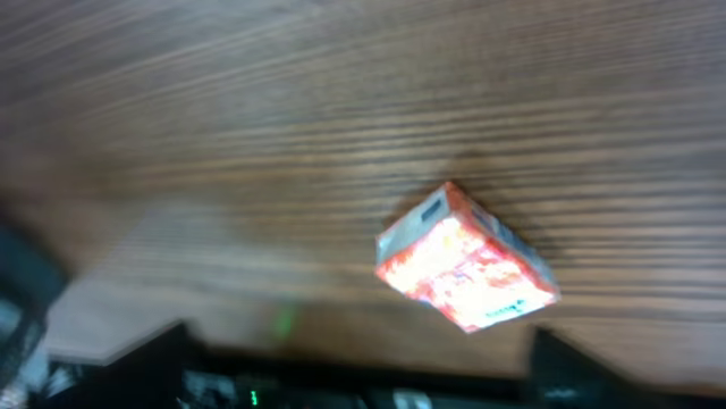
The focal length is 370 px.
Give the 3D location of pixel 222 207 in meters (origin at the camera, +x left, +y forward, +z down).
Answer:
(0.078, 0.211, 0.002)

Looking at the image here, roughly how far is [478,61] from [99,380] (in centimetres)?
13.6

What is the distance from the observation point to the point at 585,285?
0.630 feet

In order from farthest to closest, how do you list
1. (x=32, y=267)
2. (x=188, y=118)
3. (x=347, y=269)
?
(x=32, y=267)
(x=347, y=269)
(x=188, y=118)

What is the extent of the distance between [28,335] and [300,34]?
32.2cm

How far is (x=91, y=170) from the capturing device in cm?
21.3

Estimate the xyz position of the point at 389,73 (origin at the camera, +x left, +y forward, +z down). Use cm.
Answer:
(-1.1, 13.9, -4.9)

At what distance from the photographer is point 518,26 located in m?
0.120

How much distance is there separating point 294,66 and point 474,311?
5.53 inches

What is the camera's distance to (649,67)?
0.120 metres

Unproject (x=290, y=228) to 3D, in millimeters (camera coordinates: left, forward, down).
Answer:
(39, 211, 15)

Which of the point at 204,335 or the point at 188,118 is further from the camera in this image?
the point at 204,335

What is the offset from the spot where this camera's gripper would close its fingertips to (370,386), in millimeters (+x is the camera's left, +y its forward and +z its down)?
(-9, 206, 116)

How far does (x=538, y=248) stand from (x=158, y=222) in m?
0.223

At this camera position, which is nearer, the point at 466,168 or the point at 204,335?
the point at 466,168

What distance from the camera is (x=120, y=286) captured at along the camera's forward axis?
0.306 metres

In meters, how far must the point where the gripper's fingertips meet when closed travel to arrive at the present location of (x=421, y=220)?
0.081

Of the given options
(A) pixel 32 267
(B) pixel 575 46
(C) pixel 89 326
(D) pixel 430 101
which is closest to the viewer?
(B) pixel 575 46

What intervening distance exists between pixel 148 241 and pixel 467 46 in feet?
0.770

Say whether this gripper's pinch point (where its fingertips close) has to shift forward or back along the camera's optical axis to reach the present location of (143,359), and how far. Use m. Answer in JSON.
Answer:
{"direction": "back", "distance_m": 0.024}

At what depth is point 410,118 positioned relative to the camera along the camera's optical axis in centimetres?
15.0

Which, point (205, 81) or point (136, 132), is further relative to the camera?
point (136, 132)

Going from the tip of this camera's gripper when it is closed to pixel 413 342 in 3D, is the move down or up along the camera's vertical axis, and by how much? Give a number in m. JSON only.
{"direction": "down", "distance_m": 0.066}

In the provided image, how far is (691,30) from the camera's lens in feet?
0.363

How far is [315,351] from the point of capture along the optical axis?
0.309 meters

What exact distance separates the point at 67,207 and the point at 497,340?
0.983 feet

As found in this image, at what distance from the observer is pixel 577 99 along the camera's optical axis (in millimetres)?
131
